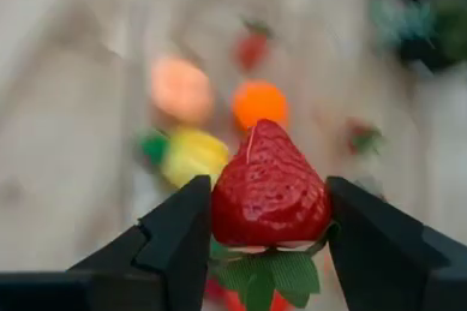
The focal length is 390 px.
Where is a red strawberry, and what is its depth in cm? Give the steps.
Location: (271, 207)
Edges: (217, 182), (322, 182)
Size in the image = 322 - 217 = 105 px
Actual size ≈ 2.6 cm
Depth = focal length * actual size / size in the image = 390 * 2.6 / 105 = 9.7 cm
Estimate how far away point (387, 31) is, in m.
0.50
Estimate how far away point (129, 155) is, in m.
0.32
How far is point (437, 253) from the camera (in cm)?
6.4
